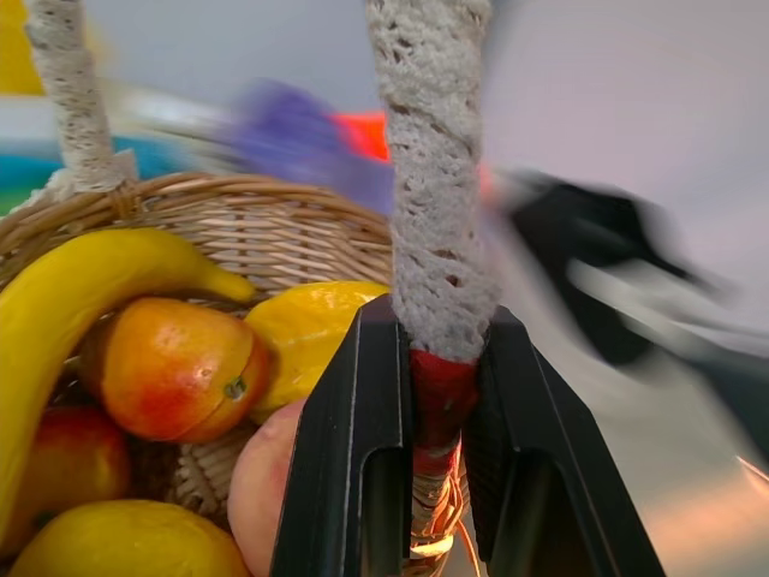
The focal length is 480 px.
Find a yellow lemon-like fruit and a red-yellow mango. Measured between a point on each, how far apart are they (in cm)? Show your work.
Yellow lemon-like fruit: at (305, 329), depth ≈ 21.4 cm
Red-yellow mango: at (176, 367), depth ≈ 18.0 cm
Difference in the image plane ≈ 4.6 cm
Depth difference = 21.4 − 18.0 = 3.4 cm
Distance = √(difference in the image plane² + depth difference²) = √(4.6² + 3.4²) = 5.7 cm
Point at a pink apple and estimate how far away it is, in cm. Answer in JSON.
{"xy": [258, 482], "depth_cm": 15.0}
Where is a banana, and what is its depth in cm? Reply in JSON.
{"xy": [72, 289], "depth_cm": 17.0}
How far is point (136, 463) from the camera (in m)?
0.207
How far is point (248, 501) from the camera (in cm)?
15.1
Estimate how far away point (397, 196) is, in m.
0.065
